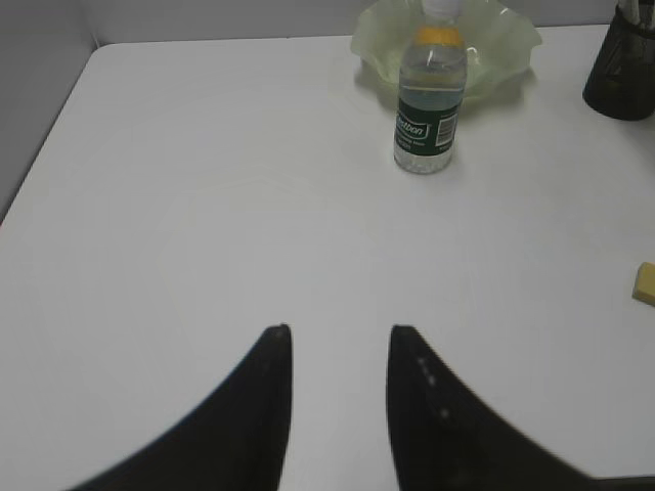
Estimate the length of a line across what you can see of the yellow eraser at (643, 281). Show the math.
Actual size ≈ 3.1 cm
Edges: (643, 264), (643, 301)
Apparent size = 301 - 264 = 37 px
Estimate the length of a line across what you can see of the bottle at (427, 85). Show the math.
Actual size ≈ 5.5 cm
Edges: (400, 83), (463, 88)
Apparent size = sqrt((463 - 400)^2 + (88 - 83)^2) = 63 px
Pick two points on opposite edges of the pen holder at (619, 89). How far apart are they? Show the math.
Actual size ≈ 9.4 cm
Edges: (612, 116), (648, 29)
Apparent size = sqrt((648 - 612)^2 + (116 - 29)^2) = 94 px
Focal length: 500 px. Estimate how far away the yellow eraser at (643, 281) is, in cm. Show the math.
Depth = focal length * actual size / apparent size = 500 * 3.1 / 37 = 41.9 cm
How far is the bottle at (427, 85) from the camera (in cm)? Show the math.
Depth = focal length * actual size / apparent size = 500 * 5.5 / 63 = 43.7 cm
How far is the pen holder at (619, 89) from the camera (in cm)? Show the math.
Depth = focal length * actual size / apparent size = 500 * 9.4 / 94 = 50.0 cm
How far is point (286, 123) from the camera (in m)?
0.563
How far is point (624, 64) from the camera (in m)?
0.523
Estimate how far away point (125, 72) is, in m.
0.639
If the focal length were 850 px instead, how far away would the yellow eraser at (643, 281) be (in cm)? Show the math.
Depth = focal length * actual size / apparent size = 850 * 3.1 / 37 = 71.2 cm
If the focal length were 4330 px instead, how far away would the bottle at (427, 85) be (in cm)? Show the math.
Depth = focal length * actual size / apparent size = 4330 * 5.5 / 63 = 378.0 cm
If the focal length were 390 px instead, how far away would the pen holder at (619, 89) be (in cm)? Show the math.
Depth = focal length * actual size / apparent size = 390 * 9.4 / 94 = 39.0 cm
